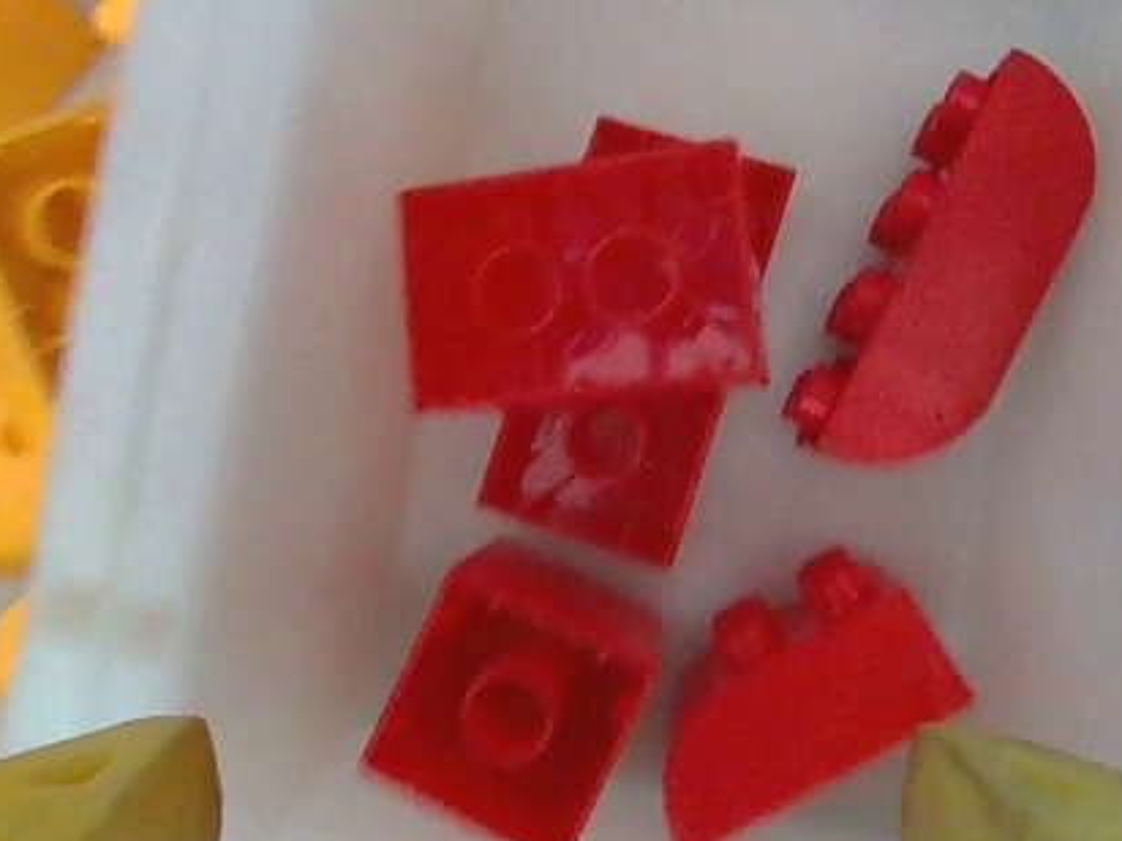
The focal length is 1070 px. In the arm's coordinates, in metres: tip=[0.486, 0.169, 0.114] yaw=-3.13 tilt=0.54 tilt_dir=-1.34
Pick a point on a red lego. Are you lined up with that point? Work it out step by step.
Red lego: pixel (526, 679)
Going straight down, the gripper lands at: (608, 665)
Gap right in the image ≈ -0.010 m
Gap up in the image ≈ -0.002 m
Image right, in the arm's axes = (cos(yaw), sin(yaw)) = (cos(-3.13), sin(-3.13)) = (-1.000, -0.012)
Image up, in the arm's axes = (-sin(yaw), cos(yaw)) = (0.012, -1.000)
Move = gap right × image right + gap up × image up = -0.010 × (-1.000, -0.012) + (-0.002) × (0.012, -1.000) = (0.010, 0.002) m
Target = tip + move = (0.486, 0.169) + (0.010, 0.002) = (0.496, 0.171) m
Distance to move = √(0.010² + 0.002²) = 0.010 m
Lined up (within 0.02 m)? 0.010 < 0.02, so yes
